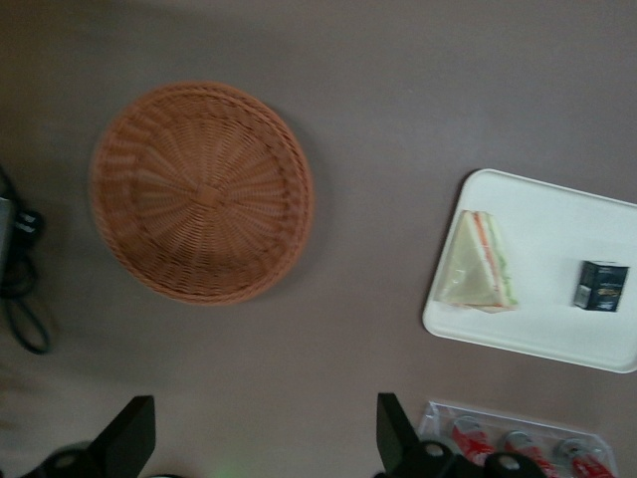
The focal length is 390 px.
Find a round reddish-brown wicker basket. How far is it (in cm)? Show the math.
Pixel: (202, 193)
Endpoints: (122, 112), (284, 274)
Size in the image = √((284 − 122)² + (274 − 112)²) = 229 px
Actual size ≈ 29.1 cm
Depth = focal length × actual size / size in the image = 390 × 29.1 / 229 = 49.6 cm
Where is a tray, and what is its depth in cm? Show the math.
Pixel: (555, 228)
Endpoints: (527, 354), (561, 186)
Size in the image = √((561 − 527)² + (354 − 186)²) = 171 px
Actual size ≈ 27.1 cm
Depth = focal length × actual size / size in the image = 390 × 27.1 / 171 = 61.8 cm
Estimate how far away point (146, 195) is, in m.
0.546
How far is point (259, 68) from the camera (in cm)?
51.9
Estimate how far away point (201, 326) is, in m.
0.608
